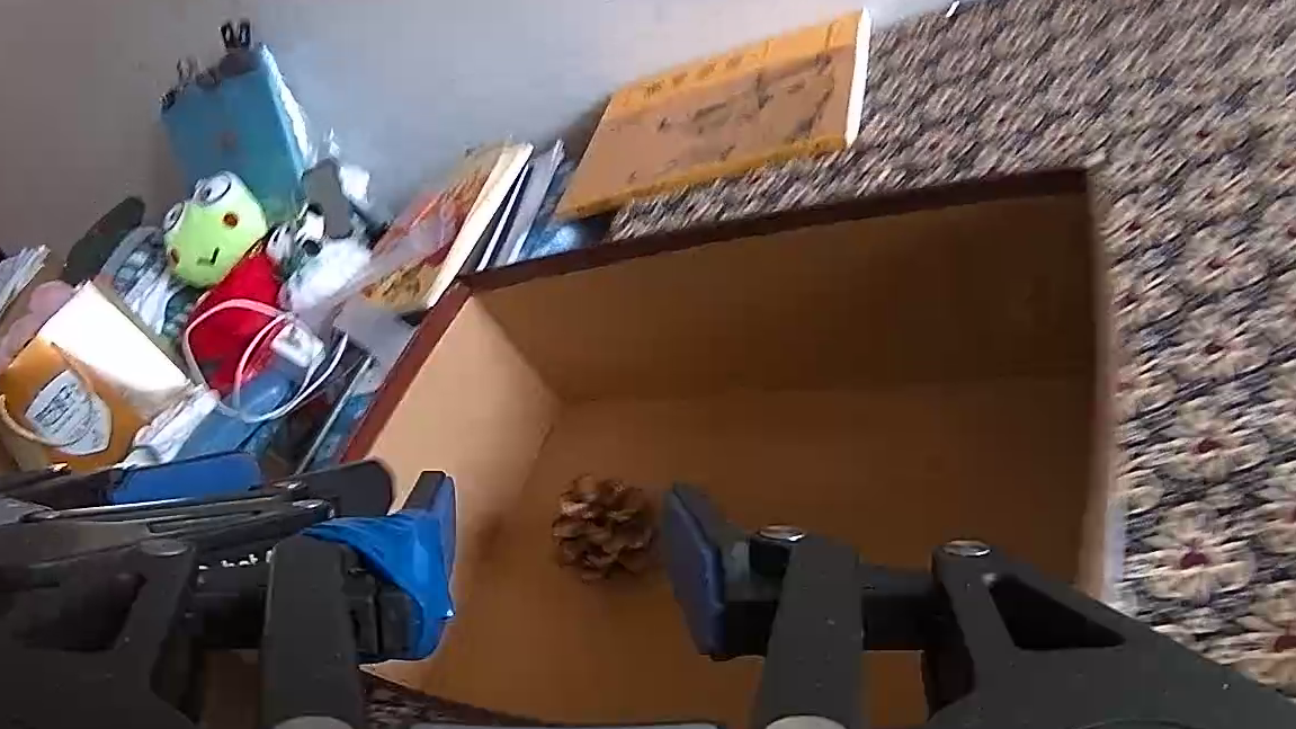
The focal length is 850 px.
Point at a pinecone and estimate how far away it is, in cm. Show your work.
Position in the image: (605, 517)
Edge pixels: (597, 579), (608, 479)
Size in the image = sqrt((608 - 597)^2 + (579 - 479)^2) = 101 px
Real size: about 4.6 cm
Distance = focal length * real size / size in the image = 850 * 4.6 / 101 = 38.7 cm
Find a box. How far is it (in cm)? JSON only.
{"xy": [886, 374], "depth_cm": 36.2}
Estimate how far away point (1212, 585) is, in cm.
21.5
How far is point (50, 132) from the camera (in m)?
1.19
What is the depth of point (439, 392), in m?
0.43
